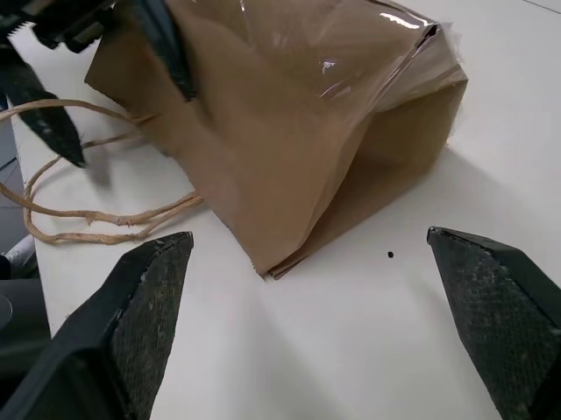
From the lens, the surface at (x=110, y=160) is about 22.1 cm away.
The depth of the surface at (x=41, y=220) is 20.2 cm.
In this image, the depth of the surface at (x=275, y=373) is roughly 13.8 cm.
